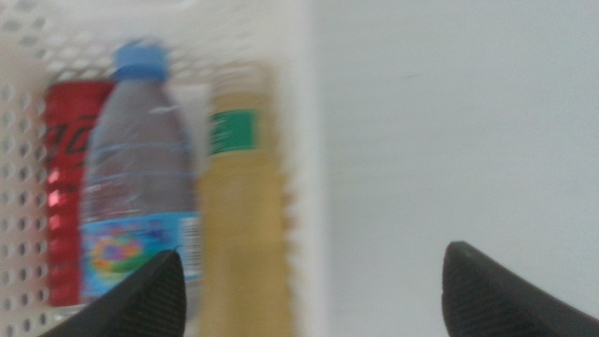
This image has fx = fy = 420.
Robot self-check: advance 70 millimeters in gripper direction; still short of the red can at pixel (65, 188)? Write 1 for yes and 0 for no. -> 1
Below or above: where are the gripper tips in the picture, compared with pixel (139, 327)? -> above
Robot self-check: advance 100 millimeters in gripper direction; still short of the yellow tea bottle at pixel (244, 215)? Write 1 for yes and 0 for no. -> 1
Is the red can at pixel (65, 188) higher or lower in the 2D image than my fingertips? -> higher
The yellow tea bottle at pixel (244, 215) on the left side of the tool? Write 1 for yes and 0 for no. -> 1
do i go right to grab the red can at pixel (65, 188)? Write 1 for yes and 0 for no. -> 0
